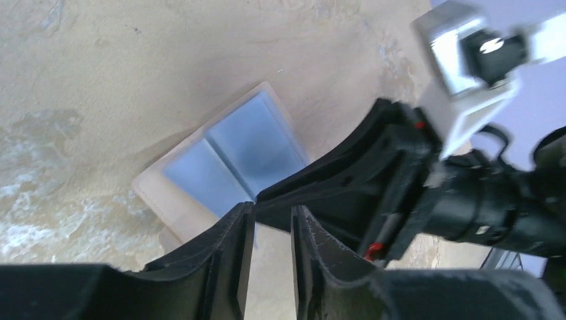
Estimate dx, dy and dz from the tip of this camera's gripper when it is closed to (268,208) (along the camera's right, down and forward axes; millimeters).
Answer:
(-6, 8, 57)

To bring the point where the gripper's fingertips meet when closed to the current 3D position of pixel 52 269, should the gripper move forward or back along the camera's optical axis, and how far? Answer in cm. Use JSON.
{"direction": "back", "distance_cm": 11.6}

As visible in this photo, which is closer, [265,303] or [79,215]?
[79,215]

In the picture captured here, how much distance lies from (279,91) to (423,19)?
0.559 feet

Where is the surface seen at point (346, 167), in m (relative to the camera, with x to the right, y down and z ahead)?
(0.040, 0.003, 0.195)

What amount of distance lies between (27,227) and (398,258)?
0.248 metres

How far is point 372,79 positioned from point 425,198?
0.846 feet

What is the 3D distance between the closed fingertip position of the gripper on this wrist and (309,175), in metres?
0.063

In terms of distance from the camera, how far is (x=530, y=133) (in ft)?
1.577

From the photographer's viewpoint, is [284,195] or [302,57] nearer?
[284,195]

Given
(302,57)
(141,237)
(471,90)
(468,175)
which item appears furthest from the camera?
(302,57)

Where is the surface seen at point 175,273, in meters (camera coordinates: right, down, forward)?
(-0.024, 0.023, 0.060)

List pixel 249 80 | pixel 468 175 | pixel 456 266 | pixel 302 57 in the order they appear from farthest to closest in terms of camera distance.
pixel 456 266
pixel 302 57
pixel 249 80
pixel 468 175

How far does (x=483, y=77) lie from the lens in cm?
13.3

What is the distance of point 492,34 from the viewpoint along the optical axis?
12.4 centimetres

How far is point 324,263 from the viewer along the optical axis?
73 millimetres

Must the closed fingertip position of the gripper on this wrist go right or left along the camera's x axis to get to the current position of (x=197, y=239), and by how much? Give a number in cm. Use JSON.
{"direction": "left", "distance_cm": 2.2}

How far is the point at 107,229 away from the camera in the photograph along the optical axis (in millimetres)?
215

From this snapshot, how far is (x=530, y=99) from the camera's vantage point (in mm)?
458

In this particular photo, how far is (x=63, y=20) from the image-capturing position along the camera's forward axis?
20.1 centimetres

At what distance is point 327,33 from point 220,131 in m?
0.185

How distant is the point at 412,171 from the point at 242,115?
153 mm

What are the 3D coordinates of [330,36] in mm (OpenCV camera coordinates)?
(51, -150, 339)

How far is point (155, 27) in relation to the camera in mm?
234

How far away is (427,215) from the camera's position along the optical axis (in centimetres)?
16.5

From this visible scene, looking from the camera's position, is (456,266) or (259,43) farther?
(456,266)

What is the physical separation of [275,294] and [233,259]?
0.749 ft
